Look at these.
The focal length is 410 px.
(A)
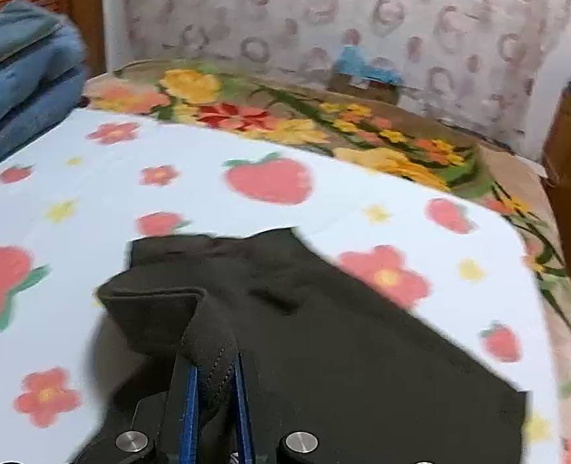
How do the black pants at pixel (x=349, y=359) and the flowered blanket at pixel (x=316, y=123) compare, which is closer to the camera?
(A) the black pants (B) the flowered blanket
(A) the black pants
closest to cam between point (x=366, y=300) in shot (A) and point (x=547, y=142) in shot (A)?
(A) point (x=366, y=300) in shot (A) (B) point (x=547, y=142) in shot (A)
(A) point (x=366, y=300) in shot (A)
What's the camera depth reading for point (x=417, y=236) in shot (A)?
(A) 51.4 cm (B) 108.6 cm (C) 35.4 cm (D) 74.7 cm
(C) 35.4 cm
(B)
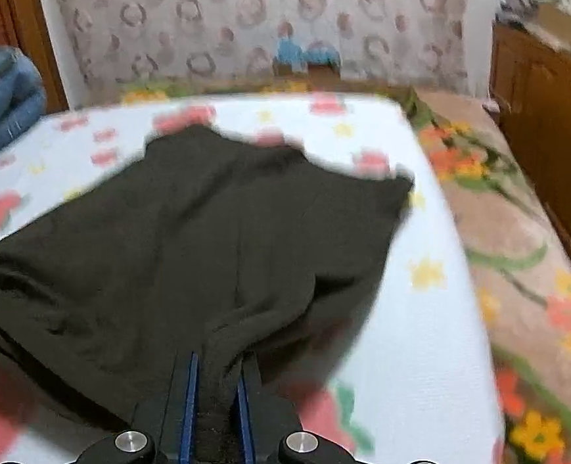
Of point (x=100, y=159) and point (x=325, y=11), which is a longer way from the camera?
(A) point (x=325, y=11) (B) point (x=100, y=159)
(A) point (x=325, y=11)
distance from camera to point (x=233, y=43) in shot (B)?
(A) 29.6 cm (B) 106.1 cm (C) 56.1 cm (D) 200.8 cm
(D) 200.8 cm
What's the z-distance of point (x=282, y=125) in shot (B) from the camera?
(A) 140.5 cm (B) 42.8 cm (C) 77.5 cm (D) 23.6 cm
(B) 42.8 cm
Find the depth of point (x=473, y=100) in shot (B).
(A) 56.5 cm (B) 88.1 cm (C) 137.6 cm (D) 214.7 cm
(C) 137.6 cm
